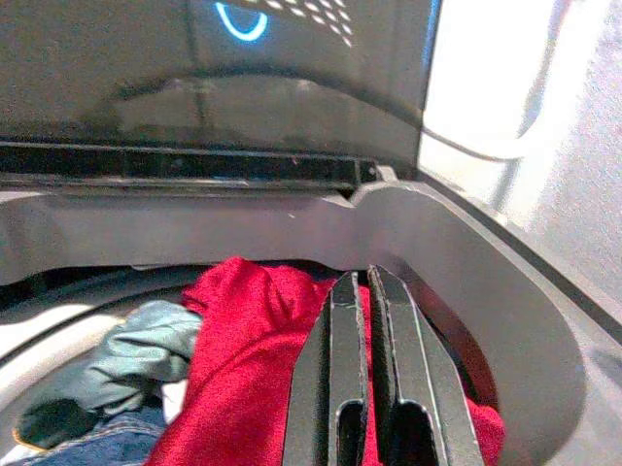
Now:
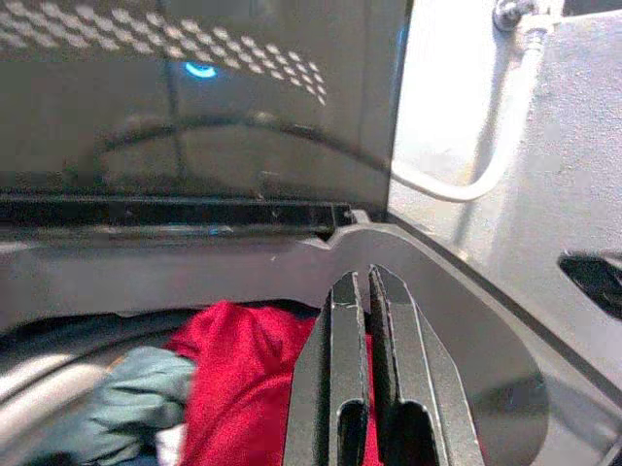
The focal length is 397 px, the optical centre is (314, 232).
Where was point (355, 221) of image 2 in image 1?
[380, 178]
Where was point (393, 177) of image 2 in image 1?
[424, 131]
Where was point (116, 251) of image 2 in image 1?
[128, 203]
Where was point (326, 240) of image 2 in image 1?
[347, 197]
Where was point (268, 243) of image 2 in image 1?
[286, 199]
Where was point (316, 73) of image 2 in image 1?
[341, 9]
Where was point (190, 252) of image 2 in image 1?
[205, 206]
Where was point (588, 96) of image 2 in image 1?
out of view
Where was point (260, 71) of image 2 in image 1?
[279, 7]
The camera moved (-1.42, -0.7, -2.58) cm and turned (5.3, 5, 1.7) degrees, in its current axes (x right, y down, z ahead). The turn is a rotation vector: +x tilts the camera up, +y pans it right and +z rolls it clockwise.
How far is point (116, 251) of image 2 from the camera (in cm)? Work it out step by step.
Match in image 1: (128, 203)
Lens distortion: small
Corrected for the turn = (128, 203) rotated by (-5.3, -5, -1.7) degrees = (84, 246)
Parallax in x = 84 − 116 = -32 px
Pixels from centre = 84 − 314 = -230 px
Depth = (focal length × move right − pixels from centre × move ahead) / parallax = (397 × (-1.42) − (-230) × (-2.58)) / (-32) = (-563.74 − 593.4) / (-32) = -1157.14 / (-32) = 36.2 cm
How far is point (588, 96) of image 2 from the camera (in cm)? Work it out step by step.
Match in image 1: out of view, so can't triangulate
Depth by eye ≈ 63.6 cm
